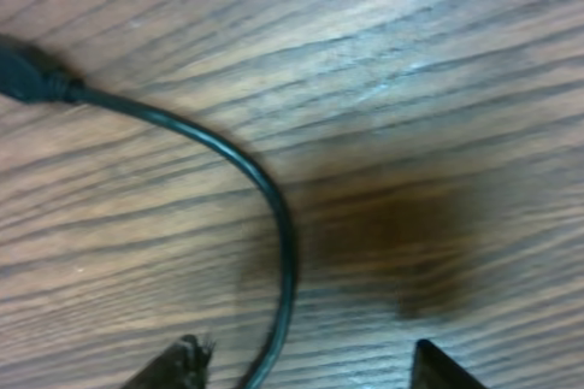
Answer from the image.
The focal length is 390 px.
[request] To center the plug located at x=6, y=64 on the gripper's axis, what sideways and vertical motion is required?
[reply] 8.9 centimeters to the left and 6.4 centimeters up
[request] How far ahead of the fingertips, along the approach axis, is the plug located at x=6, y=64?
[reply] 4.7 centimeters
